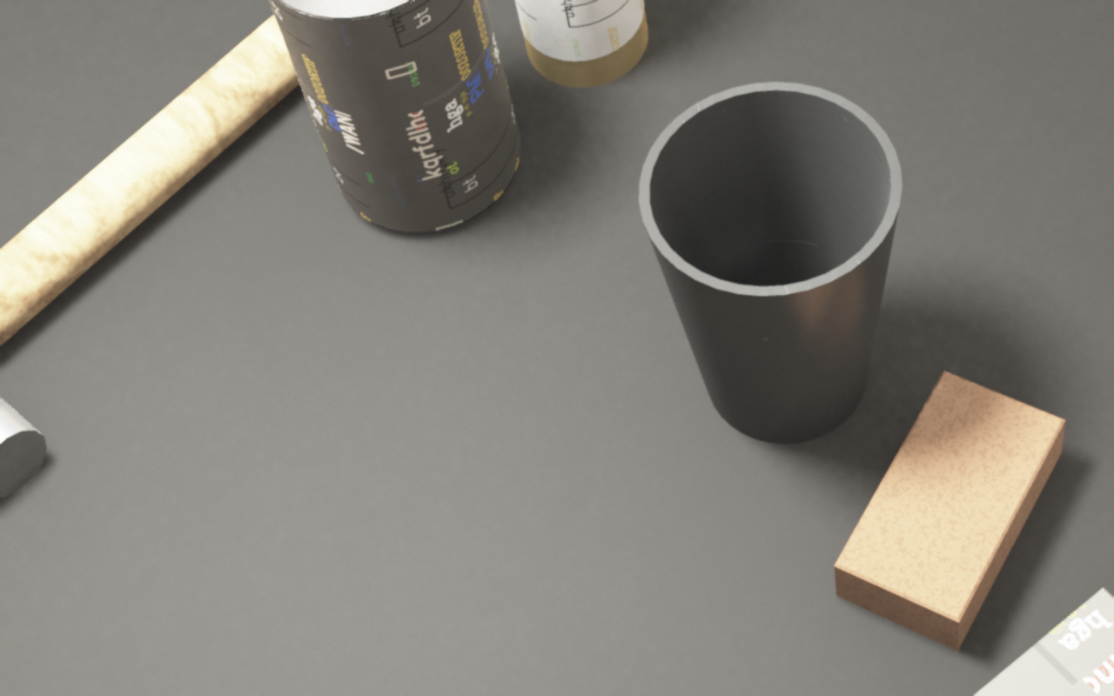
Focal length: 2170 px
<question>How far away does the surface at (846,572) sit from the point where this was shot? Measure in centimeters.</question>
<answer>63.9 centimeters.</answer>
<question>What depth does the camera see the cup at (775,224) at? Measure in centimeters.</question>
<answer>67.7 centimeters.</answer>
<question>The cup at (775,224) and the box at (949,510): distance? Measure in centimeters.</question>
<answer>10.5 centimeters.</answer>
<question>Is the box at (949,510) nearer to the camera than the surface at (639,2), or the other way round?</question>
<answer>The box at (949,510).</answer>
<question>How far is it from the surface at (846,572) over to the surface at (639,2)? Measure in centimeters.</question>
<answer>22.9 centimeters.</answer>
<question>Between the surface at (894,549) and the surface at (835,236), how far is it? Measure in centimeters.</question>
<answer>10.0 centimeters.</answer>
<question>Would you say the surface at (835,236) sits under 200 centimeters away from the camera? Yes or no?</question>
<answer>Yes.</answer>
